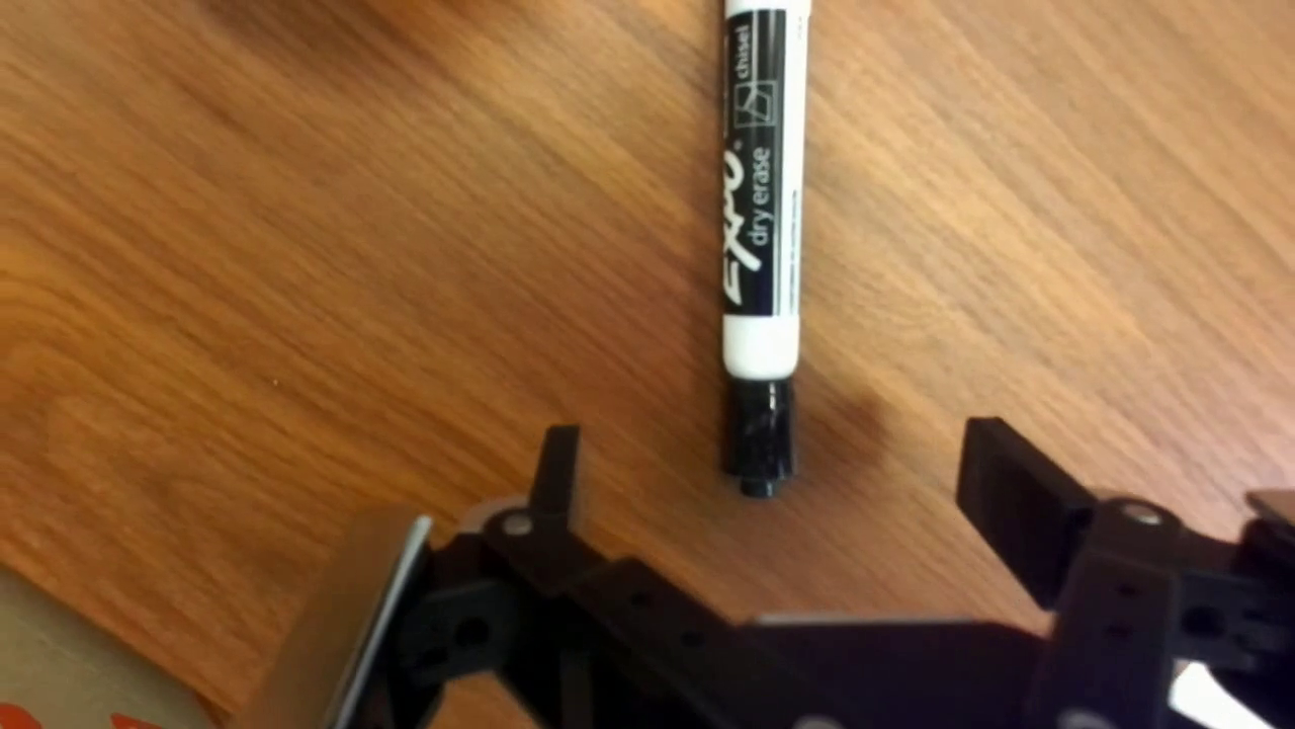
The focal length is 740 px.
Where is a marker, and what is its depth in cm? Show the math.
Position in the image: (762, 436)
Edges: (723, 247), (799, 249)
Span in the image = √((799 - 723)² + (249 - 247)²) = 76 px
Actual span ≈ 1.7 cm
Depth = focal length · actual span / span in the image = 740 · 1.7 / 76 = 16.6 cm
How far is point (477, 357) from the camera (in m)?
0.182
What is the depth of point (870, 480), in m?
0.192
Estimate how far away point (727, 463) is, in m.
0.185
